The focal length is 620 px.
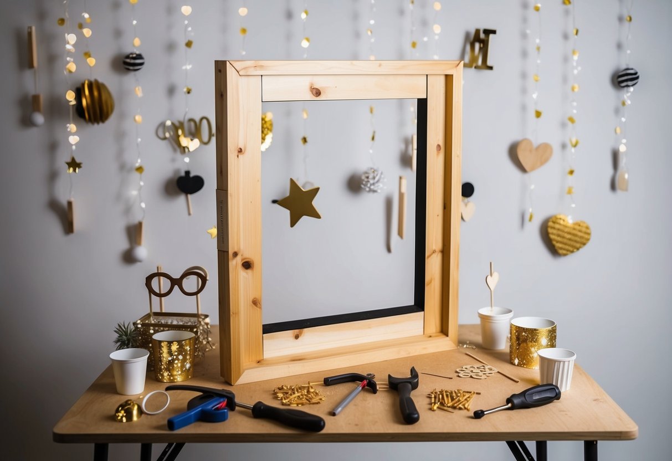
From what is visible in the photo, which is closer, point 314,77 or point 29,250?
point 314,77

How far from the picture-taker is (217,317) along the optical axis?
74.8 inches

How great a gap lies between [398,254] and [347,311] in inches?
9.5

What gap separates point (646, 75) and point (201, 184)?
1416 millimetres

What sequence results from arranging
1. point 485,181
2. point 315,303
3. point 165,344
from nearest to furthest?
point 165,344
point 315,303
point 485,181

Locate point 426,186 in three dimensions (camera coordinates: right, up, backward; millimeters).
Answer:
(209, 102, -1425)

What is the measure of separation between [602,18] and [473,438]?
1.46 m

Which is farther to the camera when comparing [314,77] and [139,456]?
[139,456]

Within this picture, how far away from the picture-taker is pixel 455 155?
56.1 inches

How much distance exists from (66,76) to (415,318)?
1.17 meters

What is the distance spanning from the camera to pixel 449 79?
141cm

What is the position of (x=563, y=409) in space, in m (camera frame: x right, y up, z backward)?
(0.41, -0.32, -1.11)

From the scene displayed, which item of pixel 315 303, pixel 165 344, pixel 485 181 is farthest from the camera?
pixel 485 181

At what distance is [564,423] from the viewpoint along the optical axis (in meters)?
1.05

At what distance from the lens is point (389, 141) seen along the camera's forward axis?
1.85 meters

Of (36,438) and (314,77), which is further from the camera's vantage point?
(36,438)

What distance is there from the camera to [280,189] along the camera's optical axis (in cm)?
179

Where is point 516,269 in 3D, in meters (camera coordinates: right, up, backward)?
(0.57, -0.12, -1.96)

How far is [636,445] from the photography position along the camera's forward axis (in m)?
2.07

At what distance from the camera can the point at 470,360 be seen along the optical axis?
4.54ft

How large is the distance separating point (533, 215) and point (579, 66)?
0.48 m

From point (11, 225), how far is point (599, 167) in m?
1.79

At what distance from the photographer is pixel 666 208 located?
1990mm
